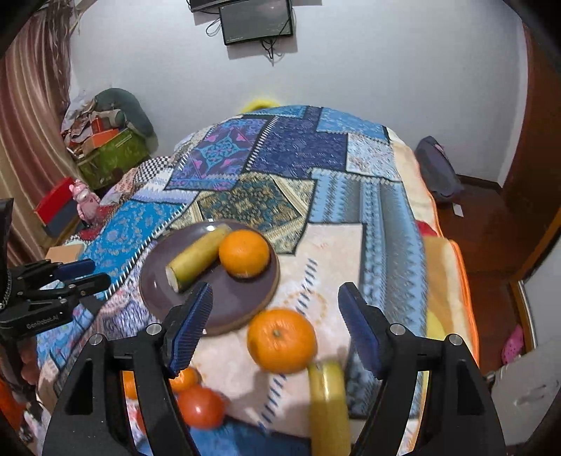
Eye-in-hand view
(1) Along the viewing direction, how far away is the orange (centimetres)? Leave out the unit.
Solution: 26.0
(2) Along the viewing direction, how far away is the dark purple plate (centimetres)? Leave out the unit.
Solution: 25.2
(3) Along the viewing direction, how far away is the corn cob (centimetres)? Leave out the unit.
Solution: 26.4
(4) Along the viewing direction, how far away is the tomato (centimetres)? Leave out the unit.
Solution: 13.1
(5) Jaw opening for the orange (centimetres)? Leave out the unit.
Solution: 6.4
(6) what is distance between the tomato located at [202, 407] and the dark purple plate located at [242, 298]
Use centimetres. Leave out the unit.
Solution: 14.1
